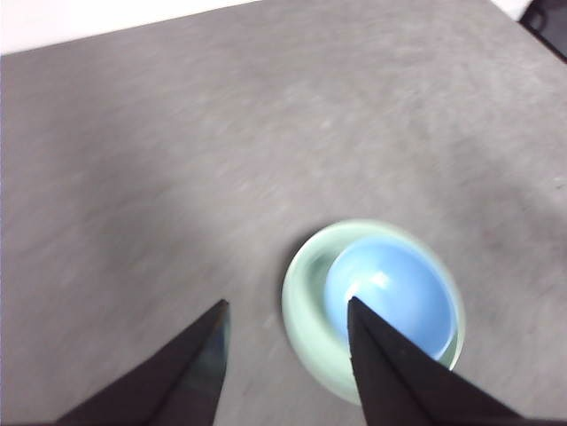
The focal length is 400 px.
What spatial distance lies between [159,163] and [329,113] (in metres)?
0.26

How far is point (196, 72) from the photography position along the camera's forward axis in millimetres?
582

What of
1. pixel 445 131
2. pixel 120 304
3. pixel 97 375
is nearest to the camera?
pixel 97 375

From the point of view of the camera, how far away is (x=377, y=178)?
0.56 meters

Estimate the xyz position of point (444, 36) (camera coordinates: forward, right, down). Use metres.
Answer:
(0.756, 0.288, -0.330)

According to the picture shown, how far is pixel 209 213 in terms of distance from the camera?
1.560 feet

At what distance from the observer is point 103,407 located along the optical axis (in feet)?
0.23

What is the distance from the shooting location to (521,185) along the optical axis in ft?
1.99

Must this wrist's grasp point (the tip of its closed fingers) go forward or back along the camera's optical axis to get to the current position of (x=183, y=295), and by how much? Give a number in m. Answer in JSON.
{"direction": "forward", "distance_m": 0.299}

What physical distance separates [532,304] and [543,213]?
15.4 cm

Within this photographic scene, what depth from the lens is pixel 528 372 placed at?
0.46 metres

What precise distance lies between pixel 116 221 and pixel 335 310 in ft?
0.85

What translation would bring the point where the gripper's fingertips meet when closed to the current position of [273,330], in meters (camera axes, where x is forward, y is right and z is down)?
(0.301, -0.019, 0.093)

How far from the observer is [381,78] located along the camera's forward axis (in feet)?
2.17

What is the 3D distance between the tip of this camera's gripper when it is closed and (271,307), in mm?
321

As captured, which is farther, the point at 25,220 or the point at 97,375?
the point at 25,220

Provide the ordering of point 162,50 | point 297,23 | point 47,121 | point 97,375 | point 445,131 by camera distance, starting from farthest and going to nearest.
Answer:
point 297,23 > point 445,131 > point 162,50 > point 47,121 > point 97,375

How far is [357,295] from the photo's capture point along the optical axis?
460mm

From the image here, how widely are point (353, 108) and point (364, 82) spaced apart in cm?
6.4

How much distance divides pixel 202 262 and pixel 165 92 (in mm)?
255

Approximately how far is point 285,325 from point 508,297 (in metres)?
0.29

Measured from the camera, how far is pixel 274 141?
549 mm

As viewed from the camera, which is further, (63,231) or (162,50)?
(162,50)

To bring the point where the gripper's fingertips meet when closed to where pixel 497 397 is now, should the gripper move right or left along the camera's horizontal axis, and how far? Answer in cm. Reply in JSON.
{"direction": "right", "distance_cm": 22.4}

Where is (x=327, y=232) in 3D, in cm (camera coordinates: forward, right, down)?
(46.7, 4.3, 2.3)

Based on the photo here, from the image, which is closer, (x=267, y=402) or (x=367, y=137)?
(x=267, y=402)

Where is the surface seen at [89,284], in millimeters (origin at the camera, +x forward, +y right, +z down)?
(409, -203, 72)
